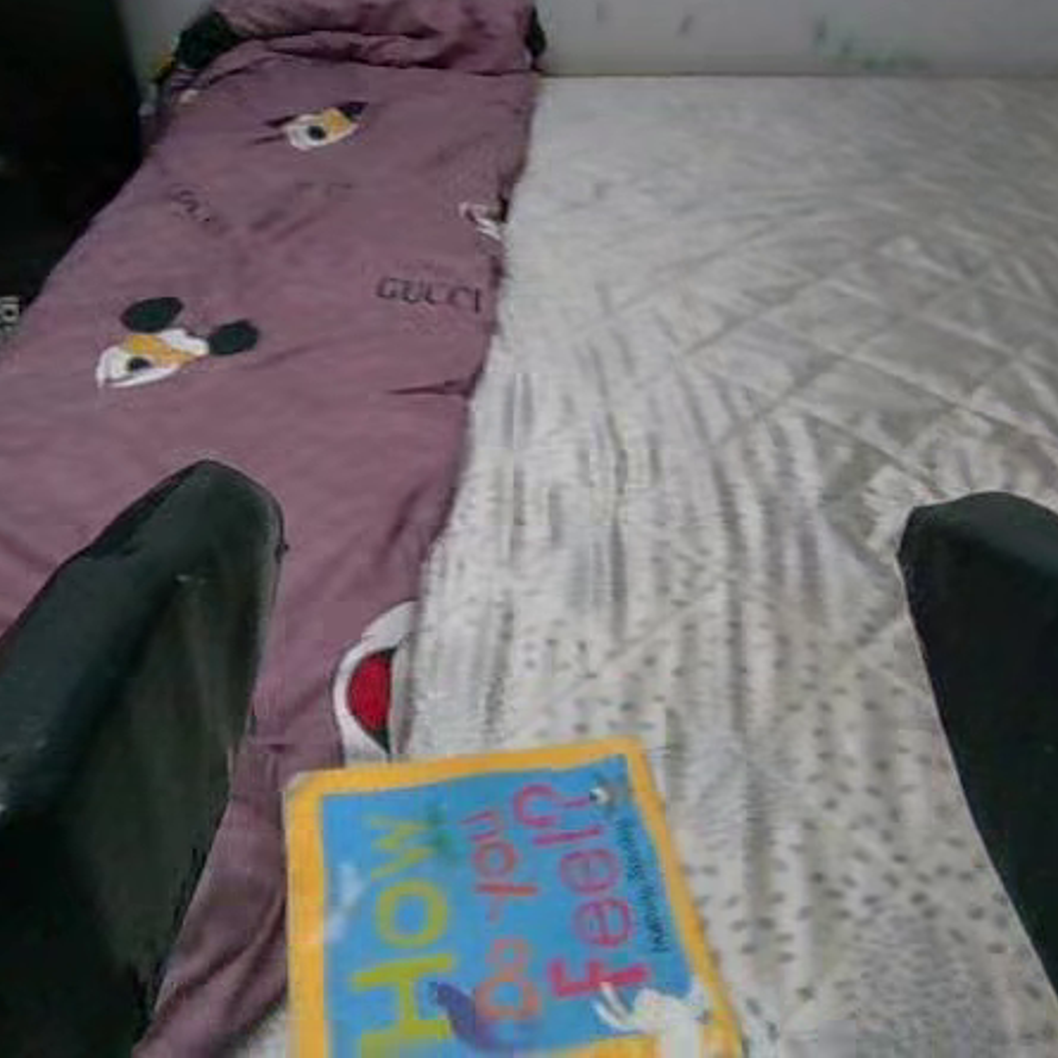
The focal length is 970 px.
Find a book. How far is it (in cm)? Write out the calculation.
Location: (507, 904)
Opposite edges: (296, 904), (691, 899)
Apparent size = sqrt((691 - 296)^2 + (904 - 899)^2) = 395 px
True size ≈ 18.7 cm
Depth = focal length * true size / apparent size = 970 * 18.7 / 395 = 45.9 cm
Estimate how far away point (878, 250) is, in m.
0.968
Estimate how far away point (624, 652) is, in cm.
58.5
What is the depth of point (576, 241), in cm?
99.8
